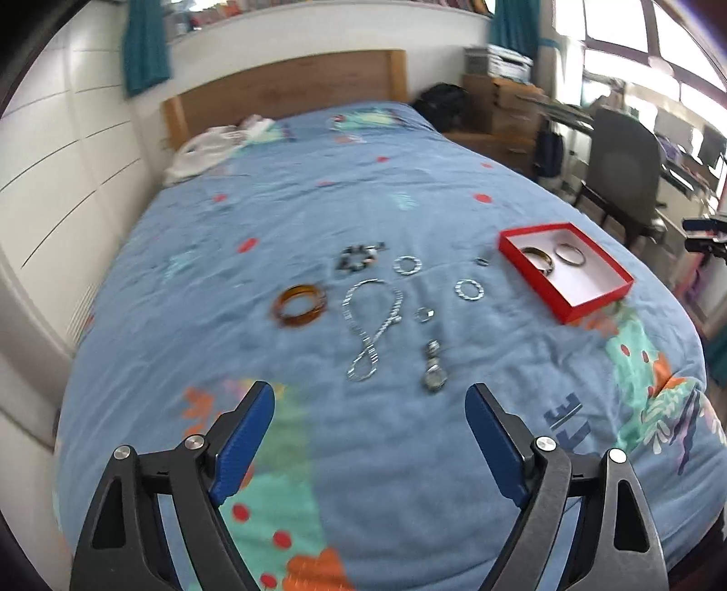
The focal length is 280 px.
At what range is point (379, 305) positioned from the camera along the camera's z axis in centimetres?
38.8

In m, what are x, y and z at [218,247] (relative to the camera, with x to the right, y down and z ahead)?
(-0.326, -0.134, 0.533)

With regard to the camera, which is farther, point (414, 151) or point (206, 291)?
point (414, 151)

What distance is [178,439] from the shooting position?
0.879ft

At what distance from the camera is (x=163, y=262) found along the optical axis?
0.532 m

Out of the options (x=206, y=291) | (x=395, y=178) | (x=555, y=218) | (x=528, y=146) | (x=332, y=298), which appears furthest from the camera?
(x=528, y=146)

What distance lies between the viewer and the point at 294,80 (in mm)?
1214

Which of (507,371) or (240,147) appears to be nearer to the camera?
(507,371)

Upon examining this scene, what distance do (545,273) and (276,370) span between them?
44.4cm

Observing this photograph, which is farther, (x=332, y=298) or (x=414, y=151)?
(x=414, y=151)

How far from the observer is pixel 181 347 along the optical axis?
35.7cm

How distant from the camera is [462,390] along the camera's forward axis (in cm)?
29.8

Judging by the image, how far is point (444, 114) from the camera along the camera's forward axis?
1385 millimetres

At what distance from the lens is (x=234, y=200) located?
70.5 cm

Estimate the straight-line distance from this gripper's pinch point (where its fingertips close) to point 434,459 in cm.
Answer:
18.0

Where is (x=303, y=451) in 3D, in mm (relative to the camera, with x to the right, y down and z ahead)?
(-69, 150, 264)

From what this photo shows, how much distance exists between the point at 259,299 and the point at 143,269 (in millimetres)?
422

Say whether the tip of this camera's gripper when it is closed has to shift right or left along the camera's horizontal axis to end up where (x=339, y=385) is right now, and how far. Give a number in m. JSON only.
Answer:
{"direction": "left", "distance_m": 0.034}

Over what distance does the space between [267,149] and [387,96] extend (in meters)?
0.938

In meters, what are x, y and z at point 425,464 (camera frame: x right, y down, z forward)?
(0.057, 0.156, 0.247)

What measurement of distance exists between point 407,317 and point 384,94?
174.0cm

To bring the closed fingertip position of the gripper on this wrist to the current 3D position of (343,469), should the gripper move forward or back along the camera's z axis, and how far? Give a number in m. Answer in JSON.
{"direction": "forward", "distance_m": 0.119}

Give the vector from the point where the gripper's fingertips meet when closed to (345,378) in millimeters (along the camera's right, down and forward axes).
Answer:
(-27, 47, 190)

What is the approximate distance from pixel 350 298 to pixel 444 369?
0.165 meters

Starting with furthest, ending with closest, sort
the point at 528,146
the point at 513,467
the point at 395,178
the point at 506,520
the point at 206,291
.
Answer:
the point at 528,146 > the point at 395,178 > the point at 206,291 > the point at 506,520 > the point at 513,467

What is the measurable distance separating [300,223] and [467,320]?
394mm

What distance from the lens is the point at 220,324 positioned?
38.1 centimetres
